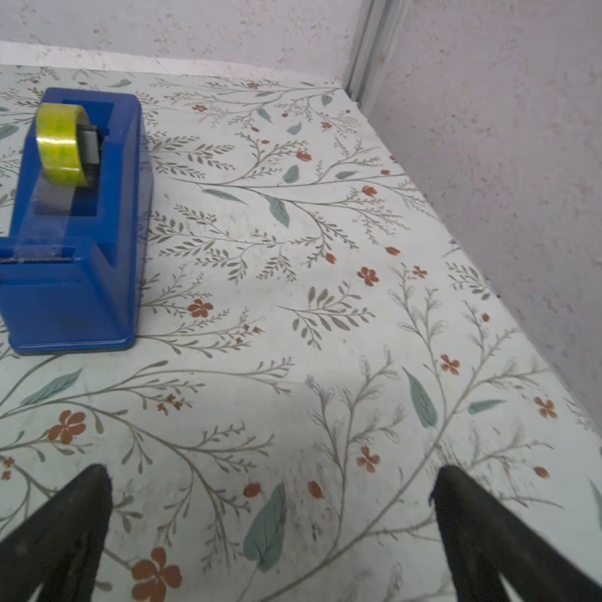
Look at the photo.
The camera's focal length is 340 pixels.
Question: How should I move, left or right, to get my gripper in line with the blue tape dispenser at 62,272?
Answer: Left

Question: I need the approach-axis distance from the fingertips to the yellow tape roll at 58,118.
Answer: 13.4 cm

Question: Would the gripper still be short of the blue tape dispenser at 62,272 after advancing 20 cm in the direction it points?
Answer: No

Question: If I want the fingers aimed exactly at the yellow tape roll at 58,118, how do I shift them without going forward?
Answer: Left by 11.5 cm and up by 8.7 cm

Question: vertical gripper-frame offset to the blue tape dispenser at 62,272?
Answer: Up by 3.0 cm

